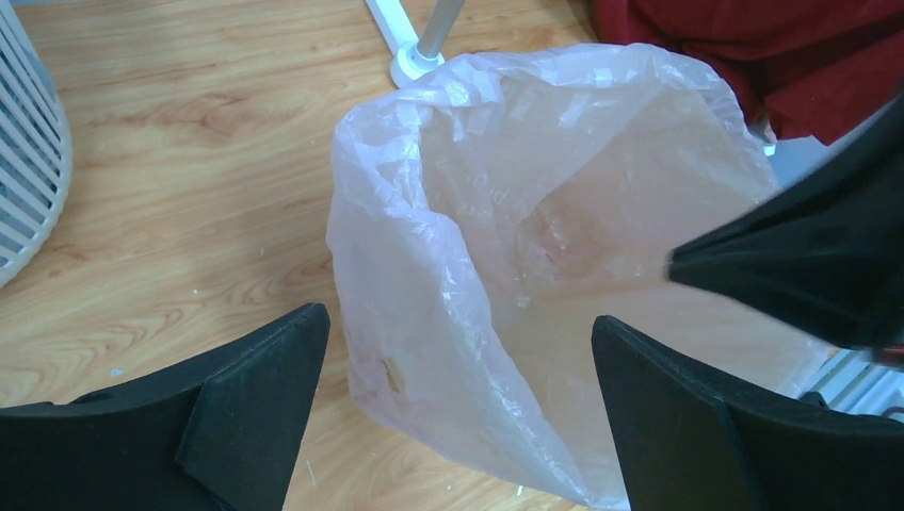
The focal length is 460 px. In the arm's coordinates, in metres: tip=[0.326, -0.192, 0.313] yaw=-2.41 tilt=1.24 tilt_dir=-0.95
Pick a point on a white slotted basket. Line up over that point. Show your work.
White slotted basket: pixel (35, 138)
Spot straight below the gripper: (406, 352)
Error right in the image ≈ -0.236 m
Error up in the image ≈ 0.140 m
Image right, in the arm's axes = (cos(yaw), sin(yaw)) = (cos(-2.41), sin(-2.41)) = (-0.744, -0.668)
Image up, in the arm's axes = (-sin(yaw), cos(yaw)) = (0.668, -0.744)
Move = error right · image right + error up · image up = -0.236 · (-0.744, -0.668) + 0.140 · (0.668, -0.744) = (0.269, 0.053) m
New position = tip + move = (0.326, -0.192) + (0.269, 0.053) = (0.595, -0.139) m
Distance to move = √(0.269² + 0.053²) = 0.274 m
Lined up before moving (within 0.02 m)? 0.274 ≥ 0.02, so no
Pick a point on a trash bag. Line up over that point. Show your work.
Trash bag: pixel (532, 170)
Spot straight below the gripper: (406, 352)
Error right in the image ≈ 0.078 m
Error up in the image ≈ 0.124 m
Image right, in the arm's axes = (cos(yaw), sin(yaw)) = (cos(-2.41), sin(-2.41)) = (-0.744, -0.668)
Image up, in the arm's axes = (-sin(yaw), cos(yaw)) = (0.668, -0.744)
Move = error right · image right + error up · image up = 0.078 · (-0.744, -0.668) + 0.124 · (0.668, -0.744) = (0.025, -0.144) m
New position = tip + move = (0.326, -0.192) + (0.025, -0.144) = (0.351, -0.336) m
Distance to move = √(0.025² + (-0.144)²) = 0.146 m
Lined up before moving (within 0.02 m)? 0.146 ≥ 0.02, so no
